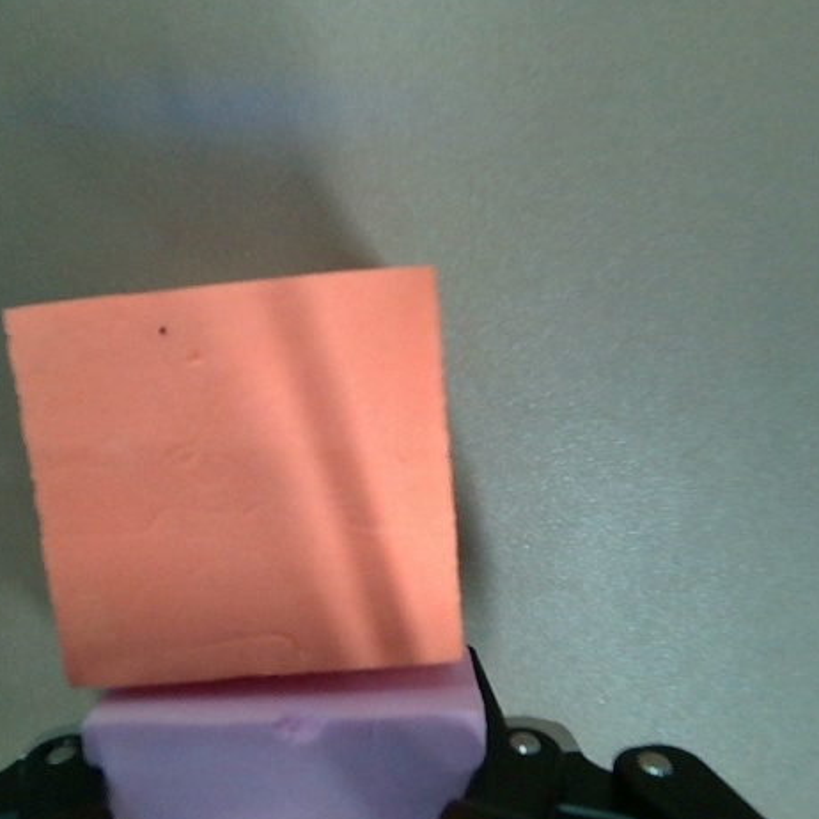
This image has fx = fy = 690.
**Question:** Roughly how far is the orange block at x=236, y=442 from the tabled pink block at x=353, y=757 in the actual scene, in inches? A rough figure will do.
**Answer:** about 2 inches

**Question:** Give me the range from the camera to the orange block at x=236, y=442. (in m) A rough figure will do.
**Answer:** about 0.10 meters

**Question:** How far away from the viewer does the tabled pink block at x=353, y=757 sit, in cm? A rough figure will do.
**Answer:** about 10 centimeters

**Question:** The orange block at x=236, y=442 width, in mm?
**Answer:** about 61 millimeters

